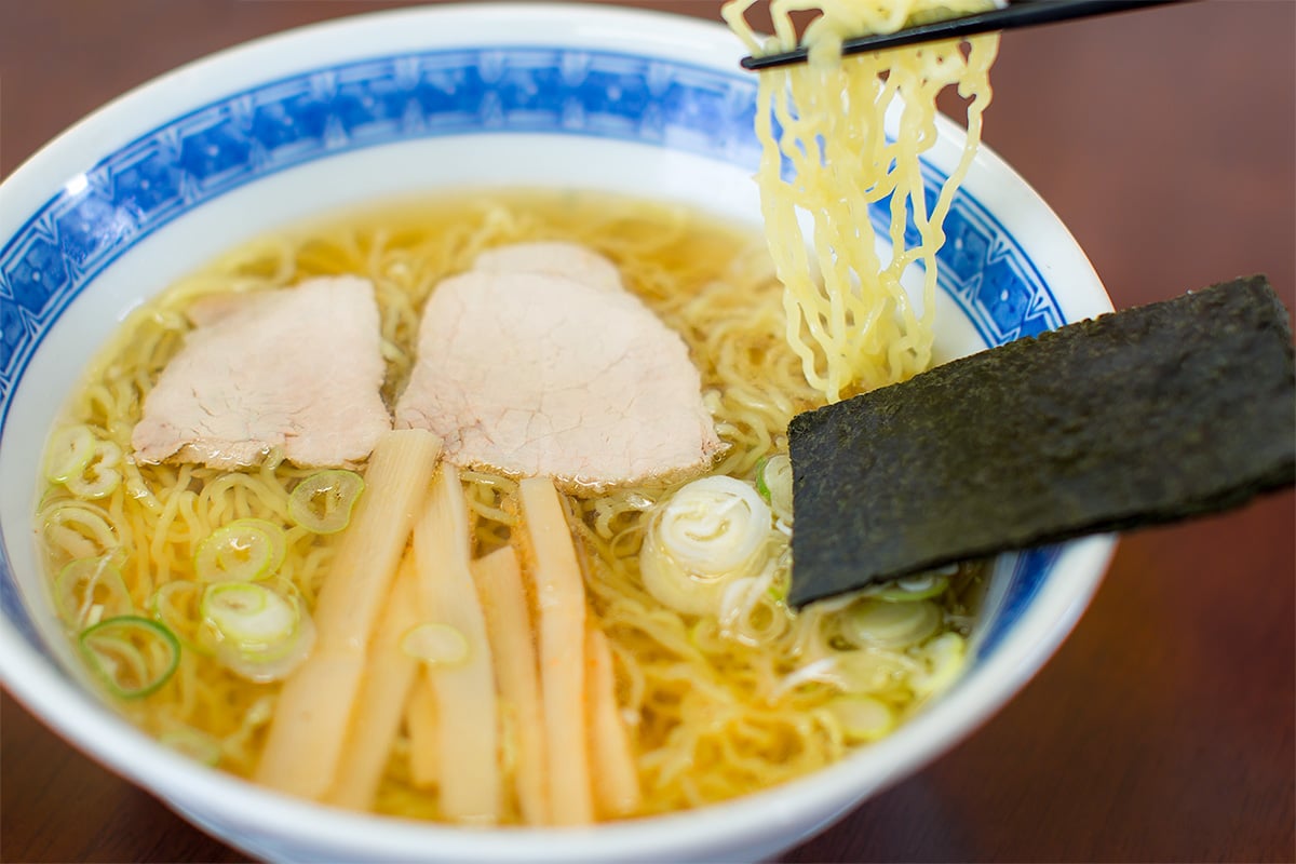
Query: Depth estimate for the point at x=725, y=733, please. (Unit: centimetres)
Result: 25.5 centimetres
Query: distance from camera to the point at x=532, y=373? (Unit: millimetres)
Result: 315 millimetres
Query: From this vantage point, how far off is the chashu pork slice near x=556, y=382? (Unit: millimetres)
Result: 312 millimetres
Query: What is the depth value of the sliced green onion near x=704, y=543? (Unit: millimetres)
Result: 272 millimetres
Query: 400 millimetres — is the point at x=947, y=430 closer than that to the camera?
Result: yes
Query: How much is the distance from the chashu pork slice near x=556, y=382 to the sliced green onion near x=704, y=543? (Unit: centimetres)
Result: 5.7 centimetres
